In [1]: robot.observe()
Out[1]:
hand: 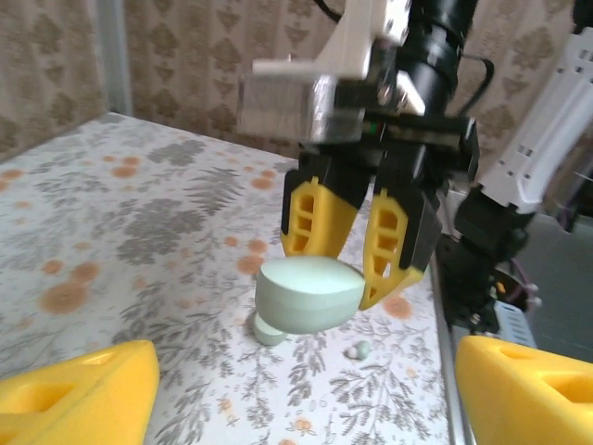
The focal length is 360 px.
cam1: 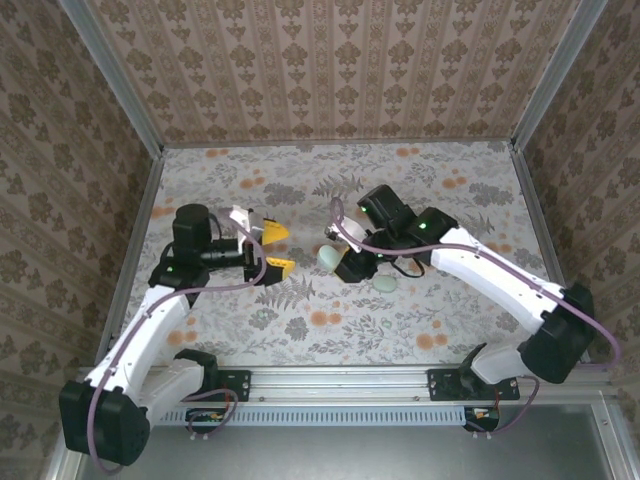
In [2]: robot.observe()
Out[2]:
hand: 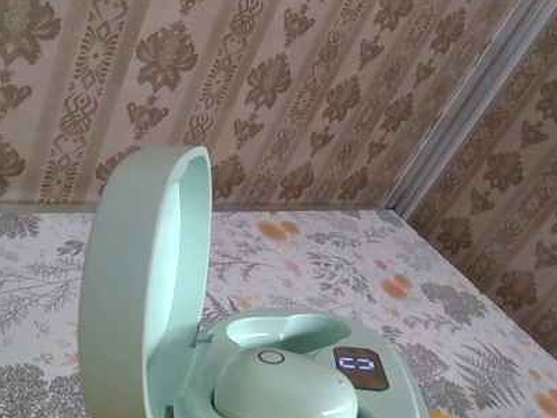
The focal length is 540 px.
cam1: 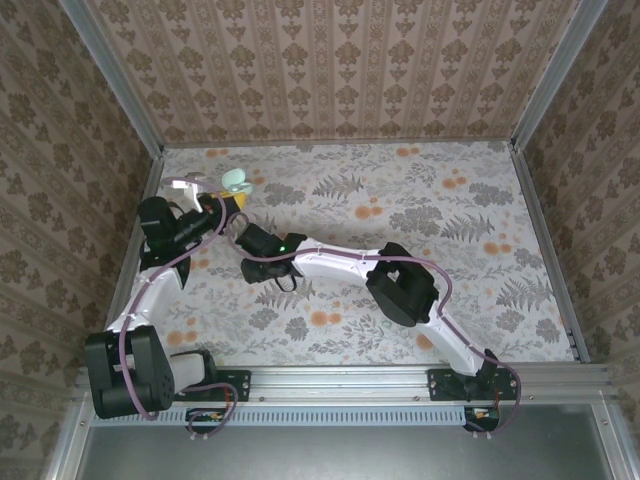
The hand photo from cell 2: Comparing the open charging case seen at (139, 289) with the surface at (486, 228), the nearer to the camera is the open charging case seen at (139, 289).
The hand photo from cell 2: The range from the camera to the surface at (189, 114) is 60.5 cm.
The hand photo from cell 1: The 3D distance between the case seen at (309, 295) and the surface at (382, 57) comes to 9.7 cm.
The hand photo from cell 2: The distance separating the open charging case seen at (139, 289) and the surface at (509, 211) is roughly 91.4 cm.
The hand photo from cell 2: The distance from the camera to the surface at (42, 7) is 44.8 cm.
